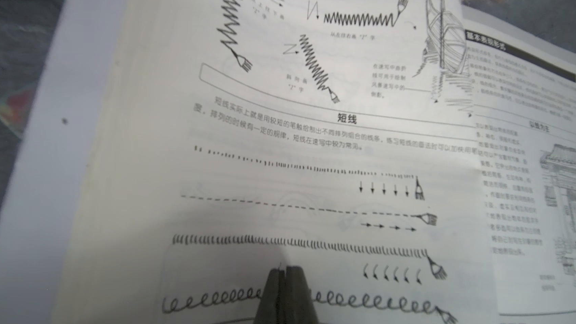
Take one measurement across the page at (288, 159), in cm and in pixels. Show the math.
Physical size ≈ 17.1 cm
Opposite edges: (91, 159), (478, 159)
Apparent size = 478 − 91 = 387 px
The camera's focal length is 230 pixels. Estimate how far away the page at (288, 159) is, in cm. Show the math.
Distance from the camera = focal length × physical size / apparent size = 230 × 17.1 / 387 = 10.2 cm
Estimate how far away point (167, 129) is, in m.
0.091
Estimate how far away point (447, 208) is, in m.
0.110
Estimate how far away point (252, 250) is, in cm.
9.5
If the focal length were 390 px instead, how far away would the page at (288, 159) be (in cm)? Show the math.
Distance from the camera = focal length × physical size / apparent size = 390 × 17.1 / 387 = 17.2 cm
